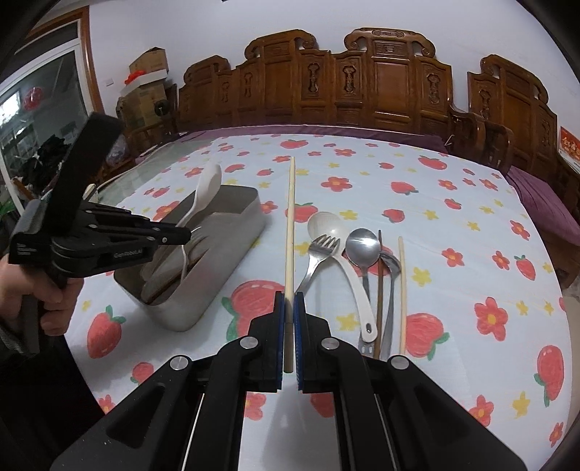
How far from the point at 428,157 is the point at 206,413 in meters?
0.637

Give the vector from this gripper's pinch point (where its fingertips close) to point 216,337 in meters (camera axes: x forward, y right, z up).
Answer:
(0.074, -0.073, -0.057)

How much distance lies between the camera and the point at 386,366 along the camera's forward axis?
0.064 metres

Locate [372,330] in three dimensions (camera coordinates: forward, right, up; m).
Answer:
(0.182, 0.076, -0.079)

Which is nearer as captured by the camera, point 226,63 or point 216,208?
point 216,208

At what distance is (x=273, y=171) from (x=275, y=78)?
3.756 feet

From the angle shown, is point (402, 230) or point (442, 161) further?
point (442, 161)

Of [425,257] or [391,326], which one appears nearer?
[391,326]

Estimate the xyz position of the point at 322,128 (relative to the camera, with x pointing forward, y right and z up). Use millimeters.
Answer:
(1092, 185, 634)

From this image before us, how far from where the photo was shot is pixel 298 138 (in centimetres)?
63.0

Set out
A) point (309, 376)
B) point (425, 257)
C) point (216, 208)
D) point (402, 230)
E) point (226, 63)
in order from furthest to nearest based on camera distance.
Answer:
point (226, 63), point (216, 208), point (402, 230), point (425, 257), point (309, 376)

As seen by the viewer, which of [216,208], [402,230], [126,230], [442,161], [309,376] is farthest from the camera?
[442,161]

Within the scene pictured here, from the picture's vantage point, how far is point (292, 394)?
15.6cm

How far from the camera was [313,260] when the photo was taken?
0.823 feet

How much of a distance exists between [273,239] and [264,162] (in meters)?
0.285

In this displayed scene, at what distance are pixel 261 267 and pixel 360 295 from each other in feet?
0.393

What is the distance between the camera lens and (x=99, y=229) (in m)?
0.113

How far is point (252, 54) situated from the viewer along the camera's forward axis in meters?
1.110

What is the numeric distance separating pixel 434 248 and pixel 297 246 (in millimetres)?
184

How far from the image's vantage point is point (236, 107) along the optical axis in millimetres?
1375

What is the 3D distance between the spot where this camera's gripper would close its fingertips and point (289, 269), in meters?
0.024

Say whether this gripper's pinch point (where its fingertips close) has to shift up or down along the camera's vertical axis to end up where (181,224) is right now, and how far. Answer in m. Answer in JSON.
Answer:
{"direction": "up", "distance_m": 0.059}

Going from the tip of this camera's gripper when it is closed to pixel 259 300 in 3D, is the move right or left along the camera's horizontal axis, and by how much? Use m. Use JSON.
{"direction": "left", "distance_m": 0.032}

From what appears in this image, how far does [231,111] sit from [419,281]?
1.673 meters

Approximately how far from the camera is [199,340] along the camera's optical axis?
201 millimetres

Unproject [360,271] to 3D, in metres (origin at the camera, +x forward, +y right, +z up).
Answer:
(0.242, 0.080, -0.031)

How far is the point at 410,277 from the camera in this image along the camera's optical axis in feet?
0.739
